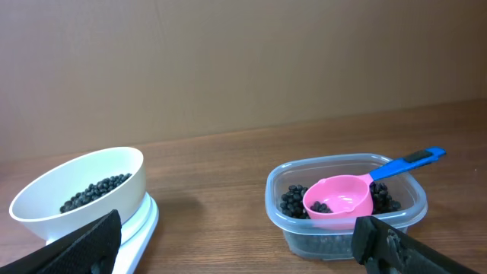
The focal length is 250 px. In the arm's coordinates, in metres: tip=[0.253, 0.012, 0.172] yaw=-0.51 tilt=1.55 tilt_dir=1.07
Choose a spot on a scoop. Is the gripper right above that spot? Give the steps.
Scoop: pixel (340, 190)
Where the gripper would land: below the picture
Gap right in the picture ≈ 0.094 m
Gap up in the picture ≈ 0.165 m
Picture right, in the arm's axes = (cos(yaw), sin(yaw)) = (cos(-0.51), sin(-0.51)) = (0.873, -0.488)
Picture up, in the arm's axes = (-sin(yaw), cos(yaw)) = (0.488, 0.873)
Move = gap right × picture right + gap up × picture up = 0.094 × (0.873, -0.488) + 0.165 × (0.488, 0.873) = (0.163, 0.098) m
Goal = tip + move = (0.253, 0.012) + (0.163, 0.098) = (0.416, 0.110) m
Distance to move = √(0.163² + 0.098²) = 0.190 m
Lined up (within 0.02 m)? 0.190 ≥ 0.02, so no
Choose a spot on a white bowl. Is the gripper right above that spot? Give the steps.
White bowl: pixel (36, 204)
Where the gripper would land: below the picture
Gap right in the picture ≈ -0.309 m
Gap up in the picture ≈ 0.192 m
Picture right, in the arm's axes = (cos(yaw), sin(yaw)) = (cos(-0.51), sin(-0.51)) = (0.873, -0.488)
Picture up, in the arm's axes = (-sin(yaw), cos(yaw)) = (0.488, 0.873)
Move = gap right × picture right + gap up × picture up = -0.309 × (0.873, -0.488) + 0.192 × (0.488, 0.873) = (-0.176, 0.318) m
Goal = tip + move = (0.253, 0.012) + (-0.176, 0.318) = (0.077, 0.330) m
Distance to move = √((-0.176)² + 0.318²) = 0.363 m
Lined up (within 0.02 m)? 0.363 ≥ 0.02, so no
